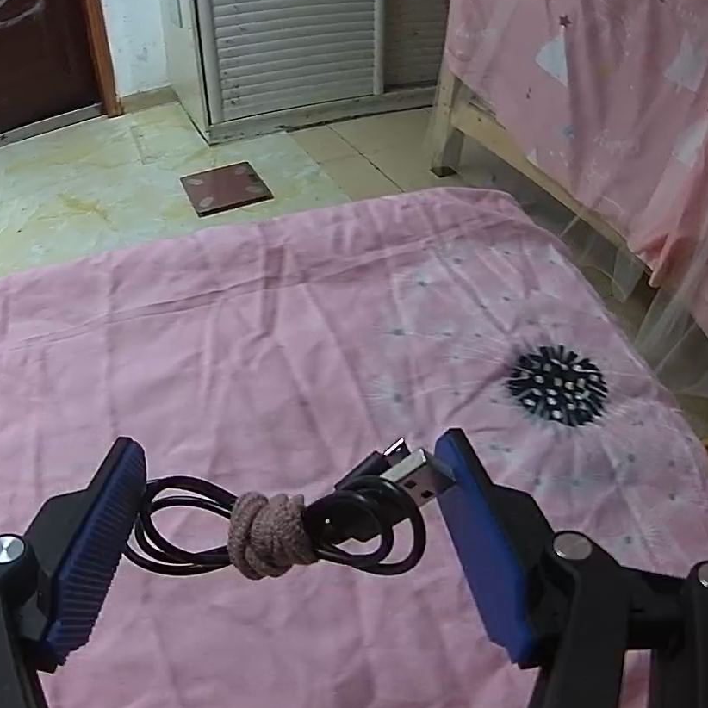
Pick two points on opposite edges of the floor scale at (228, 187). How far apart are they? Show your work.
Real size ≈ 26.3 cm
Edges: (188, 198), (261, 179)
Apparent size = √((261 − 188)² + (198 − 179)²) = 75 px
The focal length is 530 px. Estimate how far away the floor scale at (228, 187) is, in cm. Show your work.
Distance from the camera = focal length × real size / apparent size = 530 × 26.3 / 75 = 185.9 cm
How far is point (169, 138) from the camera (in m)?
2.11
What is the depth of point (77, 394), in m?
0.24
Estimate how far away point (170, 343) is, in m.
0.26
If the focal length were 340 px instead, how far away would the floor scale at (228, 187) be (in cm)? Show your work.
Distance from the camera = focal length × real size / apparent size = 340 × 26.3 / 75 = 119.2 cm
